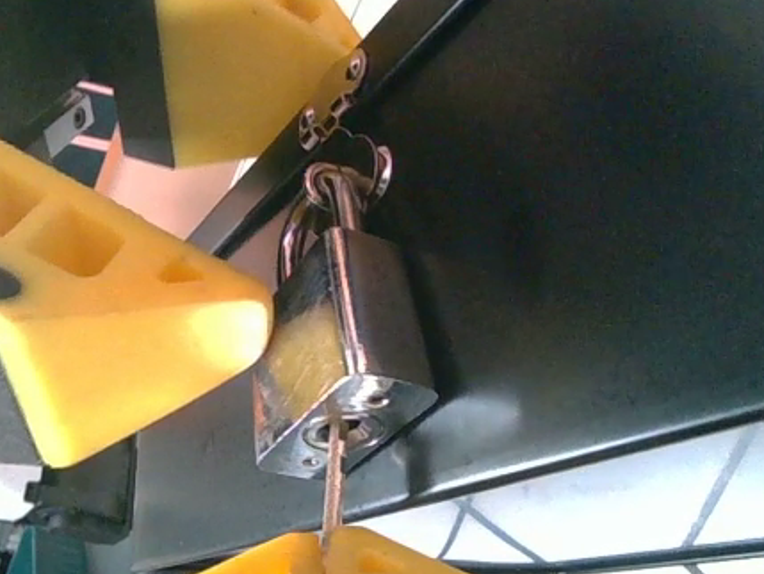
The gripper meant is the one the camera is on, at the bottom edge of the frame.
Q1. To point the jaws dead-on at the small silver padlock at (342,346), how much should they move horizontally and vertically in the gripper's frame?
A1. right: 3 millimetres / up: 25 millimetres

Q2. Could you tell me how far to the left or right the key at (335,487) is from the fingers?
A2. right: 2 millimetres

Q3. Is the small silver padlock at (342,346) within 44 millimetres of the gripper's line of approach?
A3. yes

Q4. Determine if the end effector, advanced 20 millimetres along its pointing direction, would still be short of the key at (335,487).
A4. no

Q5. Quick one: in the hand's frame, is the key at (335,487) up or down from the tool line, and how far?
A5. up: 7 millimetres

